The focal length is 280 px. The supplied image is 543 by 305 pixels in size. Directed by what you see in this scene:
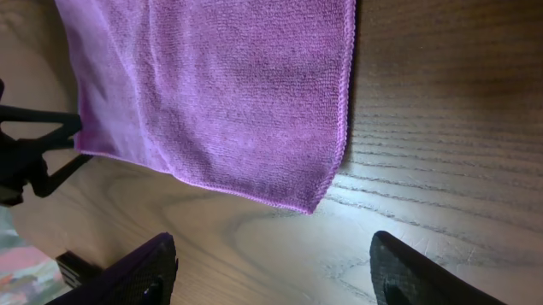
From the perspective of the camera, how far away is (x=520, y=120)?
0.370 feet

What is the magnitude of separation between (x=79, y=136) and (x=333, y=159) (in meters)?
0.28

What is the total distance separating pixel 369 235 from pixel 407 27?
0.11m

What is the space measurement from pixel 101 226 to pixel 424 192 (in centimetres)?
41.7

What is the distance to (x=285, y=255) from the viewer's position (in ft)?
0.69

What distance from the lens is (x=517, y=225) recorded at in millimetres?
125

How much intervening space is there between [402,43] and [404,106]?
29 millimetres

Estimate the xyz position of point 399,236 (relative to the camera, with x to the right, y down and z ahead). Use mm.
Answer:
(72, 47, 156)

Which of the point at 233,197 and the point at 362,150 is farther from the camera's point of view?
the point at 233,197

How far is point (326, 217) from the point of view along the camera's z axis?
179mm

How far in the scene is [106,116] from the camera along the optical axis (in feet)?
0.94

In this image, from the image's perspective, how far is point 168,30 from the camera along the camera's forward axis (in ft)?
0.65

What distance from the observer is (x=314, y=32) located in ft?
0.48

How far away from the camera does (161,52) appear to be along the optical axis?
0.21m

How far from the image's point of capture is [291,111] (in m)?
0.16

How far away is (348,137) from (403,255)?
88mm

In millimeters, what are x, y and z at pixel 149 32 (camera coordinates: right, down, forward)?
(-93, -91, 209)

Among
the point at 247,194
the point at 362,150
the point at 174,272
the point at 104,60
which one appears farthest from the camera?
the point at 104,60

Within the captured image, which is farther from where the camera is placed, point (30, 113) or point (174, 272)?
point (30, 113)

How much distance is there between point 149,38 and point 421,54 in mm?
188

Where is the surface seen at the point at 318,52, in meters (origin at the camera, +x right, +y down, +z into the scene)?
(0.025, -0.053, 0.148)

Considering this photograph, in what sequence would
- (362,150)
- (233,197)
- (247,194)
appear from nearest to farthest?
(362,150) → (247,194) → (233,197)

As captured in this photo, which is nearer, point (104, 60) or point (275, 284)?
point (275, 284)
